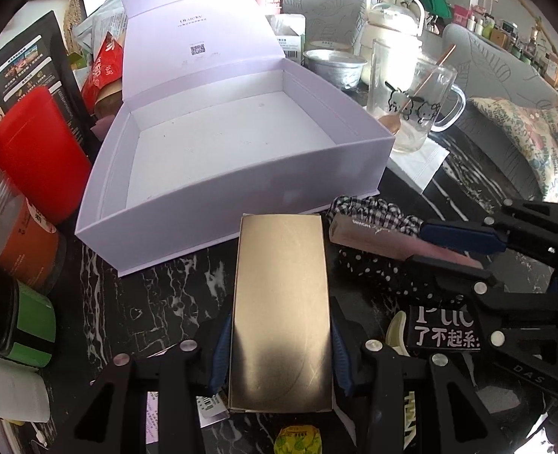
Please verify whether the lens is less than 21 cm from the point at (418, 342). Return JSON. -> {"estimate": true}
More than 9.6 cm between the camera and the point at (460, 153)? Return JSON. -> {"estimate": true}
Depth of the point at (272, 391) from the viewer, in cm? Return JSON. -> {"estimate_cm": 7.7}
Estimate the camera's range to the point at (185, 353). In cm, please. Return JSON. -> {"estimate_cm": 6.8}
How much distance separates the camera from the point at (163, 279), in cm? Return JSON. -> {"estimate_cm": 14.6}
